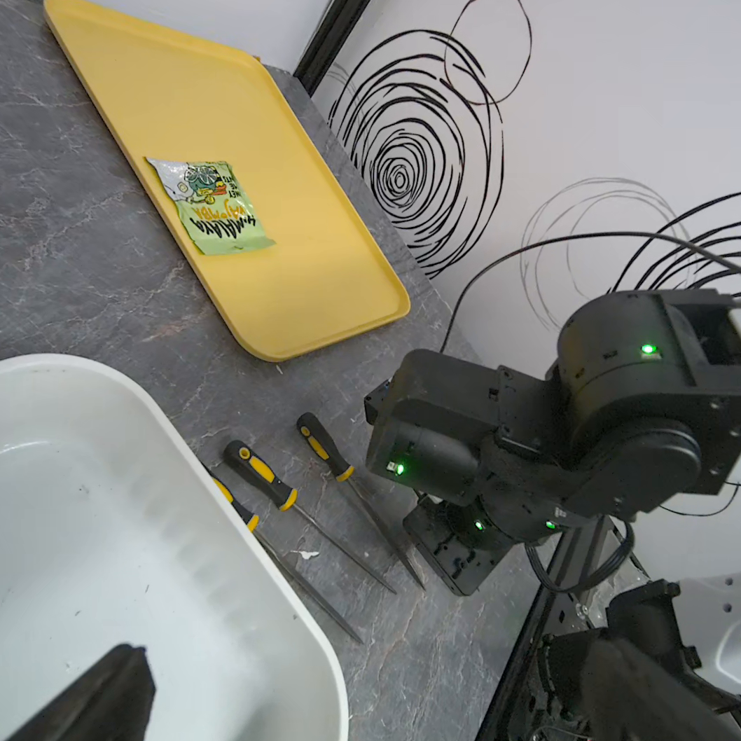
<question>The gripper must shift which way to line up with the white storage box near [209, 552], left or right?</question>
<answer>left</answer>
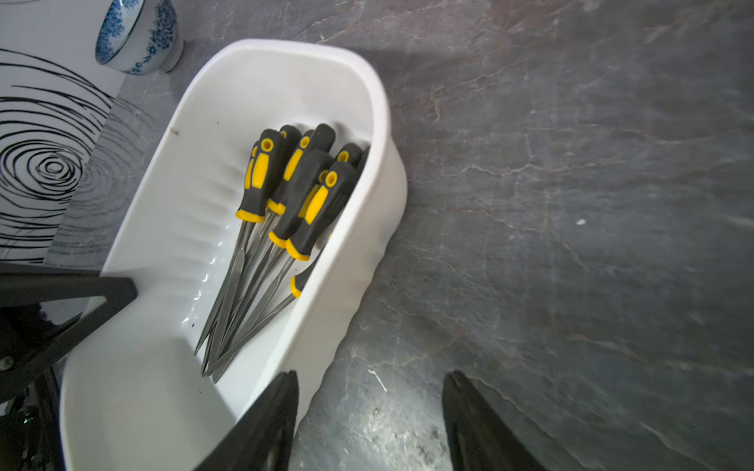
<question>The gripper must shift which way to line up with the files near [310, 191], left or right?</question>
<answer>left</answer>
